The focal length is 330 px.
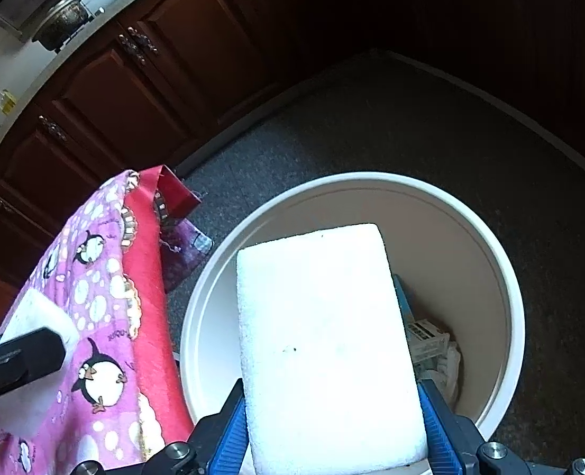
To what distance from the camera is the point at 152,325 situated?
0.729ft

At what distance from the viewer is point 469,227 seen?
217 millimetres

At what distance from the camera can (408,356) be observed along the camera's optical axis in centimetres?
9.8

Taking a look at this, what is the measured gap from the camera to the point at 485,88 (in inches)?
33.07

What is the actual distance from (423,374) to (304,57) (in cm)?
125.7

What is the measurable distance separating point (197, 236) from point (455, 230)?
42.2 cm

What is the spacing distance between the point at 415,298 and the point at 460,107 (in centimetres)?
83.2

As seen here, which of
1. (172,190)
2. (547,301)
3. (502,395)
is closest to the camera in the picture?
(502,395)

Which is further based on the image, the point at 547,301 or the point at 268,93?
the point at 268,93

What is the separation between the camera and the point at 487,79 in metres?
0.804

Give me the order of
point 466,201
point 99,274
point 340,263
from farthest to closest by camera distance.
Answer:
1. point 466,201
2. point 99,274
3. point 340,263

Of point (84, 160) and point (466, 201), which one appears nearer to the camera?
point (466, 201)

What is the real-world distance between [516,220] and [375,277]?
0.717 m

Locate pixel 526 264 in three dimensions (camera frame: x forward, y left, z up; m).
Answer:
(0.573, -0.499, -0.034)

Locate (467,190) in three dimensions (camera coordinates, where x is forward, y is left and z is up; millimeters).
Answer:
(746, -436, 137)

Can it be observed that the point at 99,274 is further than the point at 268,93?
No

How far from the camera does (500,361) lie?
0.166 meters

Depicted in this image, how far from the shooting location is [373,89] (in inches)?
45.51

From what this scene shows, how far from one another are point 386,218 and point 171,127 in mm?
1143

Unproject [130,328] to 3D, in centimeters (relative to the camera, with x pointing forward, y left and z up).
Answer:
(20.4, 11.6, -5.8)

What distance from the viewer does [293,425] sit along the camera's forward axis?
0.298 ft

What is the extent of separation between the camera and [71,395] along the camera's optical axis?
0.552 ft

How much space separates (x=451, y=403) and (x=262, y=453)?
1.147ft
